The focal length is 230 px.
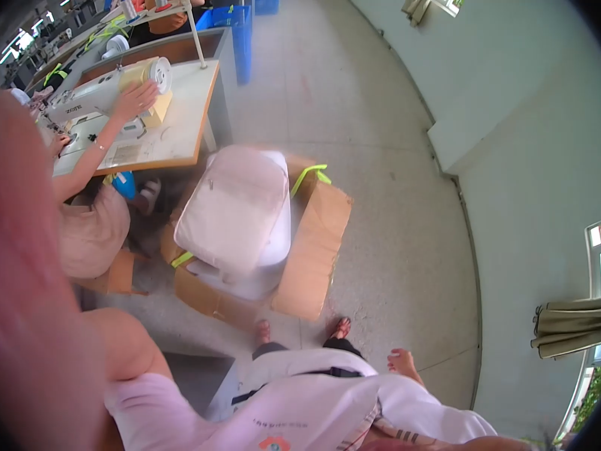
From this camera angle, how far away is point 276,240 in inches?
26.12

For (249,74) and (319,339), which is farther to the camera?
(249,74)

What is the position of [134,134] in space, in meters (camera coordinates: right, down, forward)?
(-0.565, -0.312, 0.595)

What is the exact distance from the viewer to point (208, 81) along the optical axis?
0.707 m

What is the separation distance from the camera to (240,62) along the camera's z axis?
5.648ft

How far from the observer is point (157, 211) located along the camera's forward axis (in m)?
1.212

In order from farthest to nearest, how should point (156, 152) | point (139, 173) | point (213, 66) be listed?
point (139, 173) > point (213, 66) > point (156, 152)

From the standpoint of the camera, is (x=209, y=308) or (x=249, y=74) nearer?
(x=209, y=308)

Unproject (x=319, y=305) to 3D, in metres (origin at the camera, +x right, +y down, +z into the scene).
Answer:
(0.078, 0.315, 0.873)

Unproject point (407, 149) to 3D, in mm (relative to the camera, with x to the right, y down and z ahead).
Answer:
(848, -594, 1617)

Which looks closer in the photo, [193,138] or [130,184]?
[193,138]

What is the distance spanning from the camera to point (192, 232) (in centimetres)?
63.7

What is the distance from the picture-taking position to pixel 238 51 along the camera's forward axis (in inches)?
64.98

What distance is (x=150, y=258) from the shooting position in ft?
3.890

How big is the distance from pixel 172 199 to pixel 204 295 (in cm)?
69.7

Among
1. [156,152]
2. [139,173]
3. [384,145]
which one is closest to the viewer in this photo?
[156,152]

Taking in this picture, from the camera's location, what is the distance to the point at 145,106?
455mm

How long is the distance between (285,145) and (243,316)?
1.151m

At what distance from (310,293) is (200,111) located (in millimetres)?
765

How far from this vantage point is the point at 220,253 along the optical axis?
2.079 feet

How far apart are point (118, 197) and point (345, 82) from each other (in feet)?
6.404

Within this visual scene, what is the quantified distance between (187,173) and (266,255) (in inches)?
34.65

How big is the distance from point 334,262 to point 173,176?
1031 mm
